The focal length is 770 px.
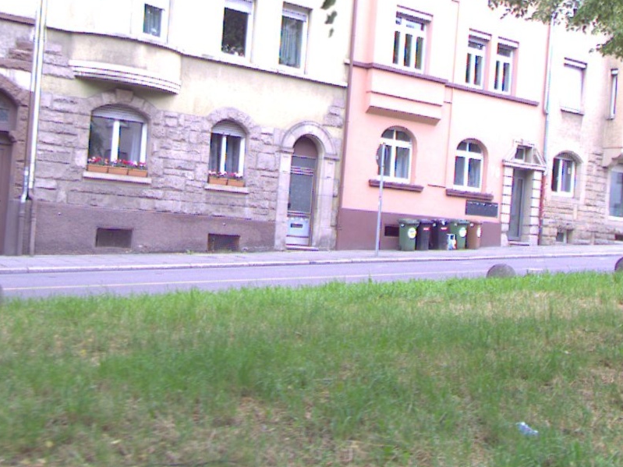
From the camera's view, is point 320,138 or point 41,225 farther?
point 320,138

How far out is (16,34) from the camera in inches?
664

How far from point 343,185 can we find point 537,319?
1561 cm

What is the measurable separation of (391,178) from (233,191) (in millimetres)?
5549

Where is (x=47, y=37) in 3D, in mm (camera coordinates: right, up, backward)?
(-6149, 4384, -17340)

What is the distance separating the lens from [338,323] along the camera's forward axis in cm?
693

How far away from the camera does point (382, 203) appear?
77.7 ft

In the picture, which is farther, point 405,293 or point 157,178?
point 157,178

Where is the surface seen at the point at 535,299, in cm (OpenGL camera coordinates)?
(265, -75, -944)

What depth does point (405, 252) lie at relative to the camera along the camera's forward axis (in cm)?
2100

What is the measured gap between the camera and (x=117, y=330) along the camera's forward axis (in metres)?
6.36

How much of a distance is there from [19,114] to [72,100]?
51.3 inches

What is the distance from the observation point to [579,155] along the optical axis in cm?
2920

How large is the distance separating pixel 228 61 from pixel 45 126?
5291mm

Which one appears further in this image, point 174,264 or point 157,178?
point 157,178

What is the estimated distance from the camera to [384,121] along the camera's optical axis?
78.3 ft

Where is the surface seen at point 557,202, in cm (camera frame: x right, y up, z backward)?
(878, 109, -2854)

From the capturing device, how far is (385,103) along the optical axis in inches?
918

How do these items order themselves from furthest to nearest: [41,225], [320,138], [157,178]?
[320,138] → [157,178] → [41,225]

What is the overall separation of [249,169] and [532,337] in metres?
14.6

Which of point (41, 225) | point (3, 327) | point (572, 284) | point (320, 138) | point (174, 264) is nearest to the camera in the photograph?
point (3, 327)

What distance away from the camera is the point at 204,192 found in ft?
65.8

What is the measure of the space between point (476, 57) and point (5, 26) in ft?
51.0
